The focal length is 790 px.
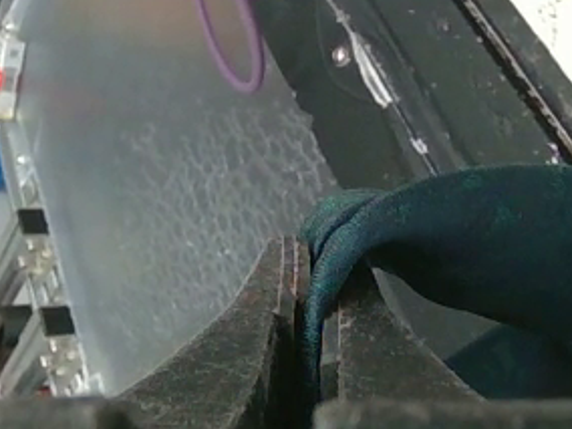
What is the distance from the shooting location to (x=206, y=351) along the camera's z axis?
0.092m

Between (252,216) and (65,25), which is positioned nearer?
(252,216)

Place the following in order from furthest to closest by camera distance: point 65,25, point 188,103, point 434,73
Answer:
point 65,25
point 188,103
point 434,73

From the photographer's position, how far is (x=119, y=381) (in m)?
0.702

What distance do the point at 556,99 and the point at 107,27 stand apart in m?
0.497

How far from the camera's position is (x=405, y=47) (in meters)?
0.416

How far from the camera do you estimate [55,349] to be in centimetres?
78.3

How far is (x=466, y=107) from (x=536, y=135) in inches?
1.78

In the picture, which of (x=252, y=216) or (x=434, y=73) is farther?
(x=252, y=216)

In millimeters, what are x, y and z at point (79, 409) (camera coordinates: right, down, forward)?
(-9, 9, 36)

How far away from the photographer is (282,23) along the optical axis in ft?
1.643

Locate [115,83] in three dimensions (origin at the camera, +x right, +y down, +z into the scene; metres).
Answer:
(-0.151, -0.117, 0.712)

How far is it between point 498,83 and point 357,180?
0.352 feet

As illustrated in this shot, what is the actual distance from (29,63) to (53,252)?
0.221 meters

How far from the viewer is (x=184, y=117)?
1.997 ft

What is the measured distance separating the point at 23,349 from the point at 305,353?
2.663 ft

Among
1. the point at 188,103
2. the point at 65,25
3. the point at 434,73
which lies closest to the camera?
the point at 434,73

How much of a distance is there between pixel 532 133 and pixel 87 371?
532 millimetres

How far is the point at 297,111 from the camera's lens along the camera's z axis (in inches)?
19.28

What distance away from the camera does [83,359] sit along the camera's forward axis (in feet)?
2.510

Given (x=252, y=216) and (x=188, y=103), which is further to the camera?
(x=188, y=103)

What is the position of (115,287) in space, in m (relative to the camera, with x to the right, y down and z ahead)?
(-0.146, 0.062, 0.707)

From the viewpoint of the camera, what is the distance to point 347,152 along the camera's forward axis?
1.480ft
